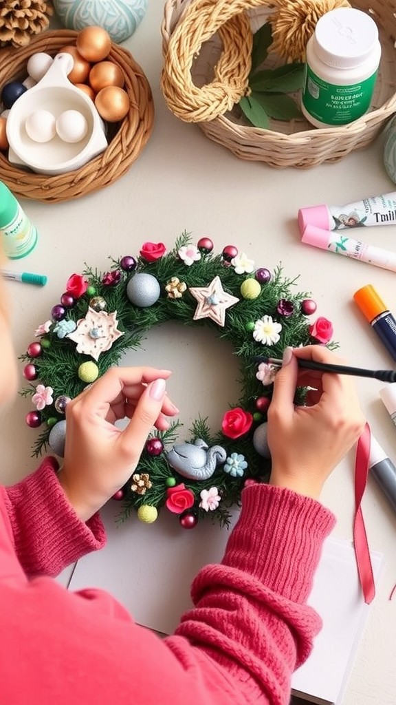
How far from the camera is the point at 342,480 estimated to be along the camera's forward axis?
2.29 ft

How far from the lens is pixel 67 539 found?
2.08ft

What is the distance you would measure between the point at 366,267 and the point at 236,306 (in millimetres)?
160

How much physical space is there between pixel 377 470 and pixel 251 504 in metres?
0.14

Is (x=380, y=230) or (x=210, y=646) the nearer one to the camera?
(x=210, y=646)

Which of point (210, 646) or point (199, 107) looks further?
point (199, 107)

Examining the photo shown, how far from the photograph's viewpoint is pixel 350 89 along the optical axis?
0.69 m

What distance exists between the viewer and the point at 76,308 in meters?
0.74

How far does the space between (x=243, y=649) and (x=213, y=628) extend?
0.10 feet

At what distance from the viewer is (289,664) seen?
57cm

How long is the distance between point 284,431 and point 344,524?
13 centimetres

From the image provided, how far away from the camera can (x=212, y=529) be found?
0.69 m

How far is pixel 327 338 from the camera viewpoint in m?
0.70

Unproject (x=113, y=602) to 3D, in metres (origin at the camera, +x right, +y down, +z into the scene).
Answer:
(-0.06, 0.19, 0.53)

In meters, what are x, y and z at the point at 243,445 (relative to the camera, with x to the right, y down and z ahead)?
(0.05, 0.09, 0.69)

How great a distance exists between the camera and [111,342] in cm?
72

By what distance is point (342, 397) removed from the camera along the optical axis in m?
0.63

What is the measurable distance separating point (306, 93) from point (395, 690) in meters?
0.60

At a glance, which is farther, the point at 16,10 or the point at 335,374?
the point at 16,10

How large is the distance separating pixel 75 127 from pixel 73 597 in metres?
0.50

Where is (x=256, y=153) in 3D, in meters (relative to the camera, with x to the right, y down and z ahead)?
(0.07, -0.22, 0.77)
